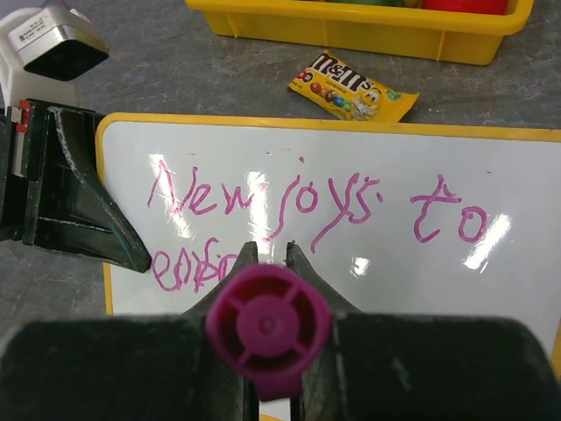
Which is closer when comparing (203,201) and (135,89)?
(203,201)

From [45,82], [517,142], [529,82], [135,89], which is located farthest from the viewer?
[135,89]

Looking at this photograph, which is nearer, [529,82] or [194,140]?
[194,140]

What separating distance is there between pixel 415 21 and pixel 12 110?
33.1cm

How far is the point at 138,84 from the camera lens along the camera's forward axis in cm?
46.9

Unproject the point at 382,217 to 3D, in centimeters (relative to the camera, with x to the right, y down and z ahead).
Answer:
(5.7, 0.4, 18.7)

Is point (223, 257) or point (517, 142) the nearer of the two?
point (517, 142)

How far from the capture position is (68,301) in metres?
0.357

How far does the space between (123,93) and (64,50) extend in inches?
10.83

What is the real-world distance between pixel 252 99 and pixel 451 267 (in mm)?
305

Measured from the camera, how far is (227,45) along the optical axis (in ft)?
1.492

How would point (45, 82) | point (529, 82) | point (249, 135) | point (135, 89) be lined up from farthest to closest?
point (135, 89), point (529, 82), point (45, 82), point (249, 135)

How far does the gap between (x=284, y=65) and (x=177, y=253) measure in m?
0.282

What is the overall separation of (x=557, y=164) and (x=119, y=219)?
0.849 feet

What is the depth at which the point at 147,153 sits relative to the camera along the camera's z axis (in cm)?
23.4

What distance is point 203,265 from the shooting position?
0.236 m

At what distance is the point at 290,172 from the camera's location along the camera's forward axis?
20.3cm

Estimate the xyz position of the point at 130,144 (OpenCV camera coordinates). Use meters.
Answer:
(-0.103, -0.046, 0.236)

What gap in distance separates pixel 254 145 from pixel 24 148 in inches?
5.84

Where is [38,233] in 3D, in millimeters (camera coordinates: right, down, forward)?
(-168, 16, 236)

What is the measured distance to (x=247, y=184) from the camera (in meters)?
0.214

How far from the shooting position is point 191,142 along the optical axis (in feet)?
0.730

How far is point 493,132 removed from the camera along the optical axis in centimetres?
16.9
